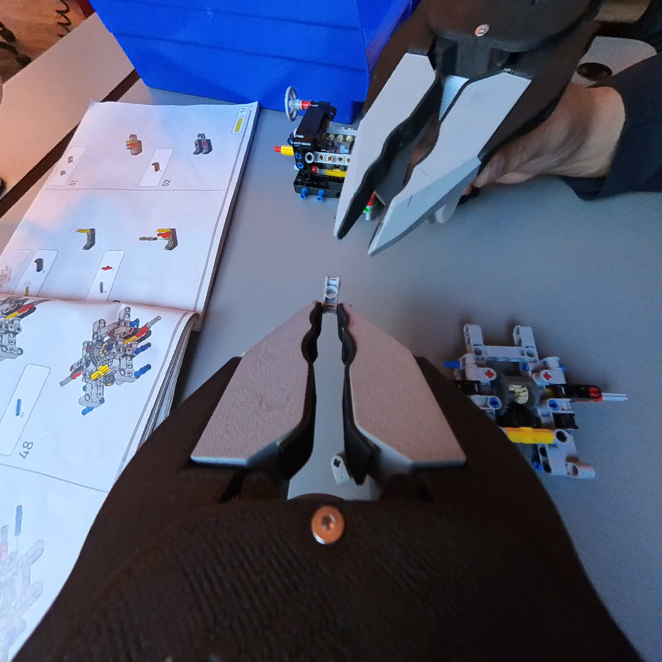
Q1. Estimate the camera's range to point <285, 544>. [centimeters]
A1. 4.7 cm

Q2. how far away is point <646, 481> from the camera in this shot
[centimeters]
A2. 15.7 cm

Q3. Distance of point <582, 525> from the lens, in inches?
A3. 6.0 in

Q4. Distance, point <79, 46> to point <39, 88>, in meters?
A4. 0.102 m

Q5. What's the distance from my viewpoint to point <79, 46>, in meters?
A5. 0.388 m

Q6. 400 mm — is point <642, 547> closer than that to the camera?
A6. Yes

